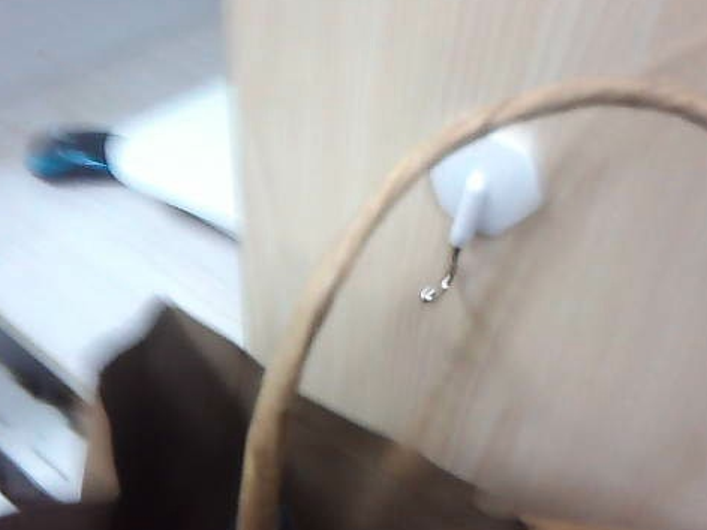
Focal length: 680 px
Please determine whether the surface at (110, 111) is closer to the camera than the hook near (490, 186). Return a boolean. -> False
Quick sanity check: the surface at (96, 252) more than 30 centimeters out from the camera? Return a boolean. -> True
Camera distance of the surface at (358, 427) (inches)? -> 10.1 inches
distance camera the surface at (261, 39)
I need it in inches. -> 7.7 inches
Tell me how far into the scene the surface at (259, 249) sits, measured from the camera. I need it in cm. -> 24.9 centimeters
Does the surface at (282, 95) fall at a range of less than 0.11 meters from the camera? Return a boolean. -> False
